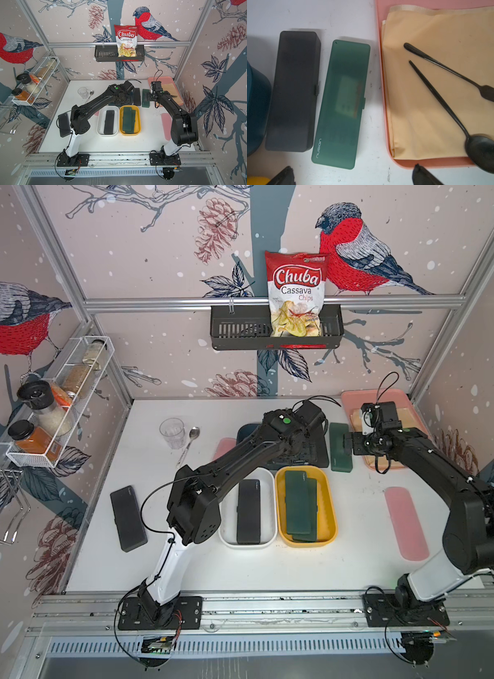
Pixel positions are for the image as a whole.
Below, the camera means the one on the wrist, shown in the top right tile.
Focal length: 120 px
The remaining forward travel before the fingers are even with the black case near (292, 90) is 0.131 meters.
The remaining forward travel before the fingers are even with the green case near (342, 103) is 0.121 meters.
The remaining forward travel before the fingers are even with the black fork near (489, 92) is 0.141 meters.
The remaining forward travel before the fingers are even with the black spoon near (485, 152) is 0.077 meters.
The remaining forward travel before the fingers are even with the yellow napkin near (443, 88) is 0.147 meters.
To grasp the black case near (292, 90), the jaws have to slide left.
